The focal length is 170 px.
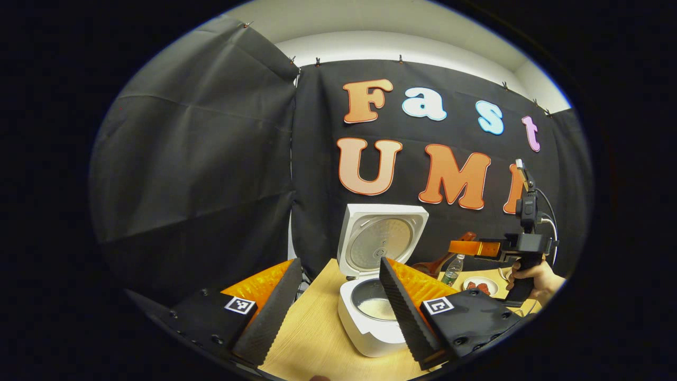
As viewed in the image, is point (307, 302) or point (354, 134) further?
point (354, 134)

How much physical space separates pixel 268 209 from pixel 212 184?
1.197ft

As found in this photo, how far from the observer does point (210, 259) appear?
1.424ft

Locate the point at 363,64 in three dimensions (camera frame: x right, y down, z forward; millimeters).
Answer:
(152, -932, 786)

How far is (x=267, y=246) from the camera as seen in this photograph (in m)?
0.791

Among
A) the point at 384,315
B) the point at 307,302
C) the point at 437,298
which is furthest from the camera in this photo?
the point at 307,302

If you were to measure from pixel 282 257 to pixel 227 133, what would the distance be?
831 millimetres

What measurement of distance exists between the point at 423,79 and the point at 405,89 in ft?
0.506

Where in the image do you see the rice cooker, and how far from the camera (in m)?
[378, 297], 0.466 m

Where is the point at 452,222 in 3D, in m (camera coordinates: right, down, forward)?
(0.550, 0.167, 0.681)

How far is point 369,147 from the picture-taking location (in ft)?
2.704

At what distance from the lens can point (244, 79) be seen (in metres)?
0.486

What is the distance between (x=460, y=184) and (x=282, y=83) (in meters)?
1.133

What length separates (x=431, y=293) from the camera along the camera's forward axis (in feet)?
0.251

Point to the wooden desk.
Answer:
(312, 339)

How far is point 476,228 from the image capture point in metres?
0.625

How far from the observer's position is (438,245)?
27.88 inches

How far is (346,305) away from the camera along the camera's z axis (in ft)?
1.093

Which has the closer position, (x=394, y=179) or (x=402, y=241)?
(x=402, y=241)
